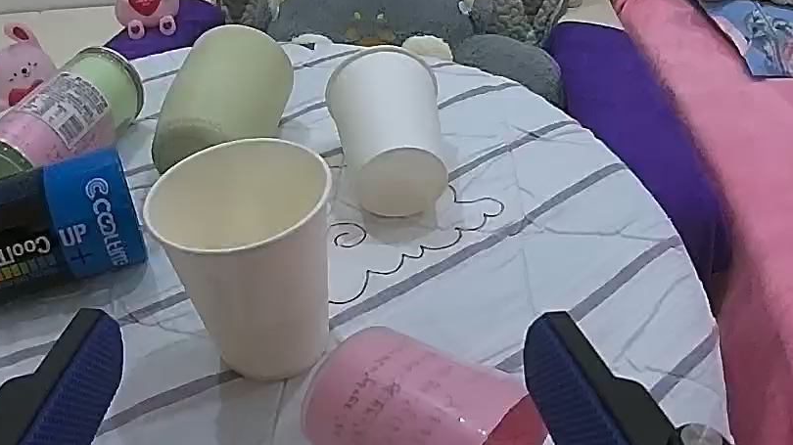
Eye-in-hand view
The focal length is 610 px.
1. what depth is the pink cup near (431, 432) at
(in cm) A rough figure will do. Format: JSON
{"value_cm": 17}
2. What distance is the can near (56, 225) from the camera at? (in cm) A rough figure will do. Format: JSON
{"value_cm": 28}
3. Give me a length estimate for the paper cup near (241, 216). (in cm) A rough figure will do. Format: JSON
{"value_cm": 10}
